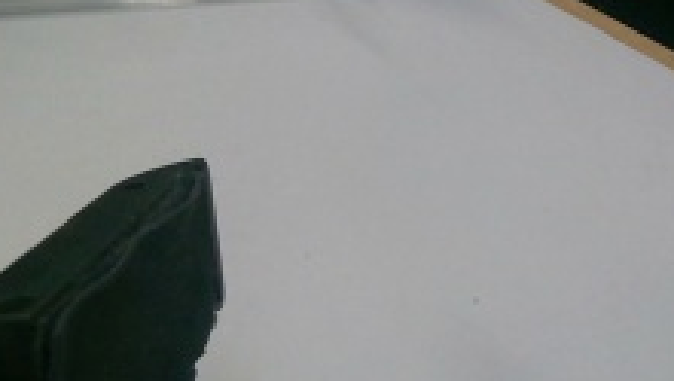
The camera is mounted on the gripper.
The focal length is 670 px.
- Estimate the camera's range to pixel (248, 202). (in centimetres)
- 25.5 centimetres
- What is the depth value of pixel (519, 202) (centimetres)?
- 27.8 centimetres
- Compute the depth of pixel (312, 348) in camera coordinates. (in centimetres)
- 20.6 centimetres
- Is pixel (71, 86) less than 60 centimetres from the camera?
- yes
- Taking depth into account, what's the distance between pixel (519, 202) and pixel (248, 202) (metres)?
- 0.112 metres
